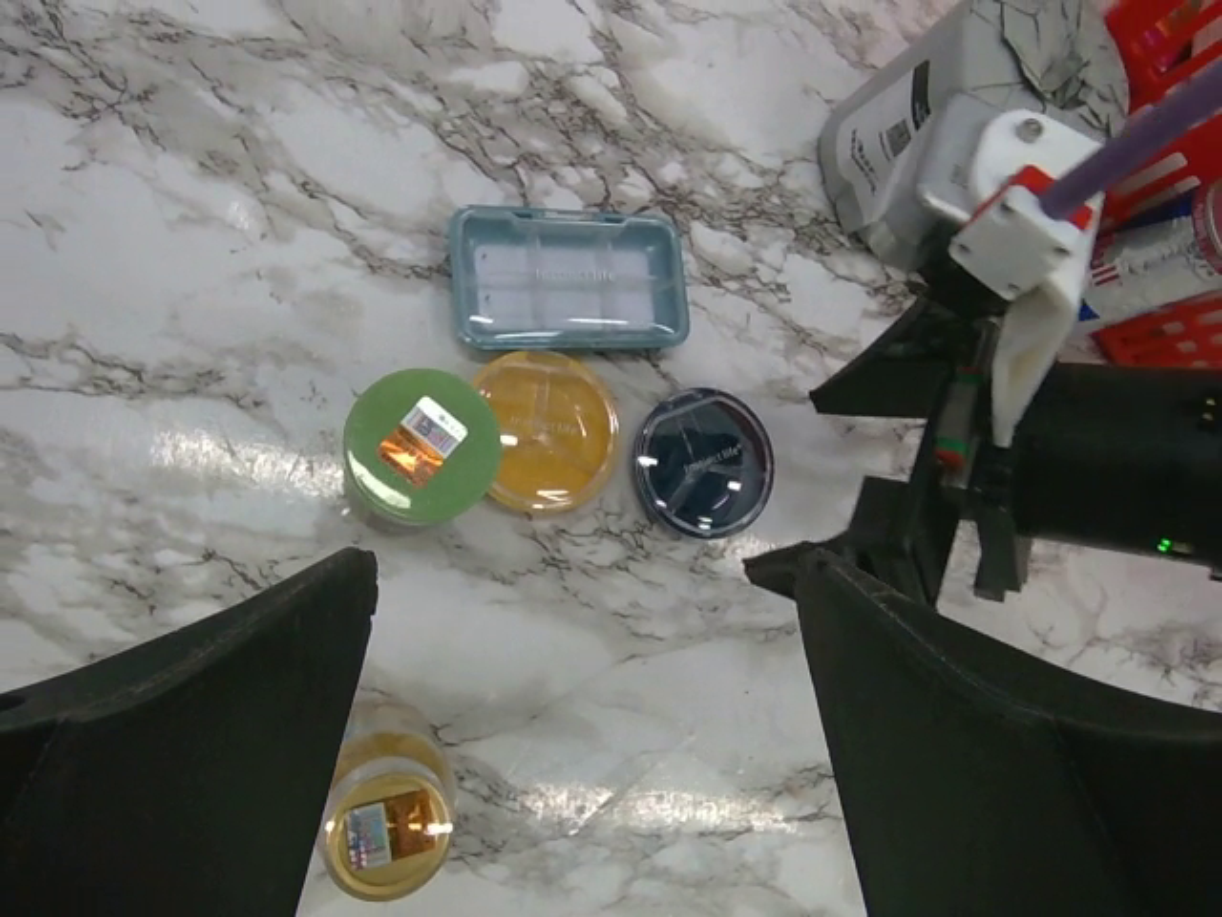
the dark blue round shallow dish near (701, 453) width, estimated: 7.3 cm
the green jar near (422, 438) camera depth: 23.5 cm
the green jar near (422, 438) est. width: 4.8 cm
lens-to-dark blue round shallow dish near (701, 453) distance: 36.5 cm
